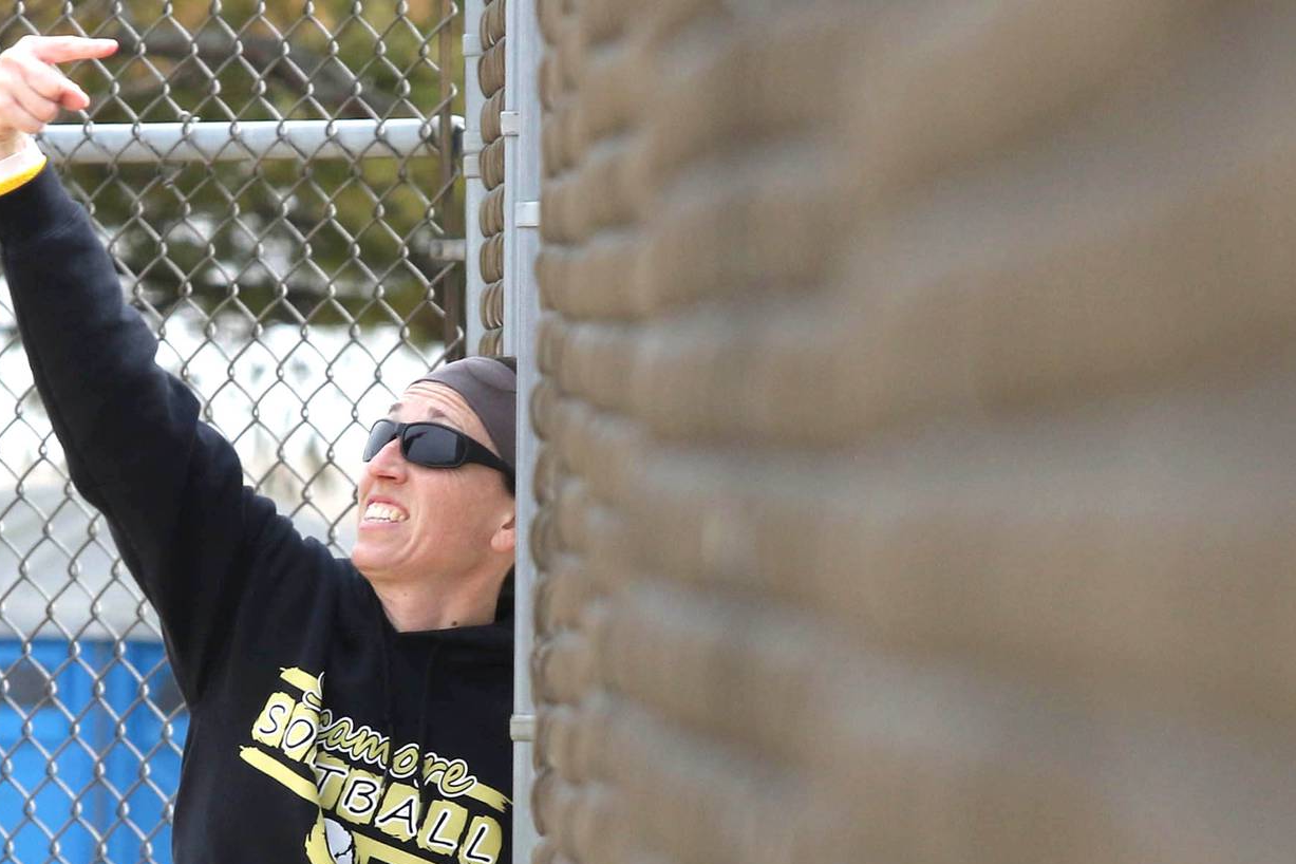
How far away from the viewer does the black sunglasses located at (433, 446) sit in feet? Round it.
9 ft
